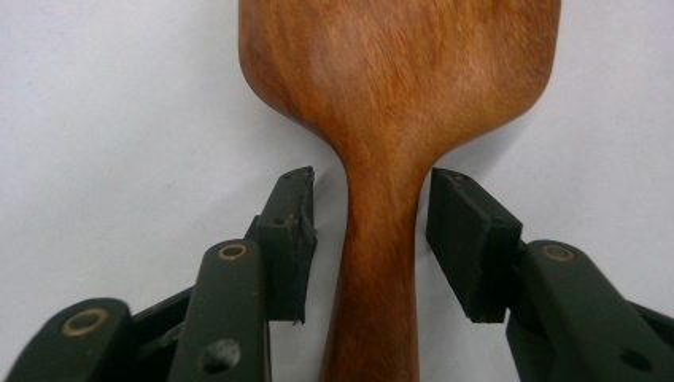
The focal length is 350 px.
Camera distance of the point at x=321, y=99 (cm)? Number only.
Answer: 7.8
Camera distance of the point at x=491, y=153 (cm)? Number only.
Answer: 11.8
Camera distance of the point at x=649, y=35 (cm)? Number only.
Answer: 12.4
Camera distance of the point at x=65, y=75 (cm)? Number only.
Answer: 12.6
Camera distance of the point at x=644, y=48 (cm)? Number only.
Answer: 12.3
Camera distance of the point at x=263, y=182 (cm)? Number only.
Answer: 11.7
